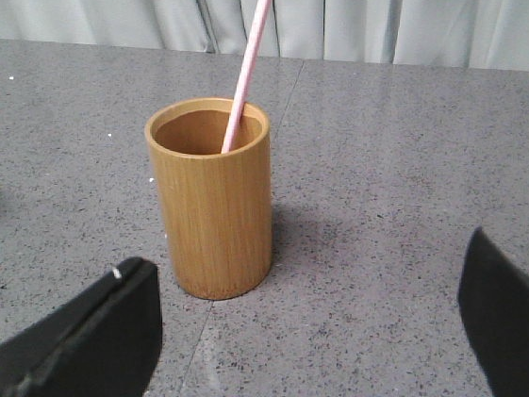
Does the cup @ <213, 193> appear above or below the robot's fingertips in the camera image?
Above
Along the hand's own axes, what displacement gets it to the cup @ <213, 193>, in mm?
Left 58 millimetres / down 53 millimetres / forward 171 millimetres
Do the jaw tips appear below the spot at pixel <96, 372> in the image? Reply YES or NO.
NO
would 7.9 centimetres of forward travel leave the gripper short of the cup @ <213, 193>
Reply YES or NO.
YES
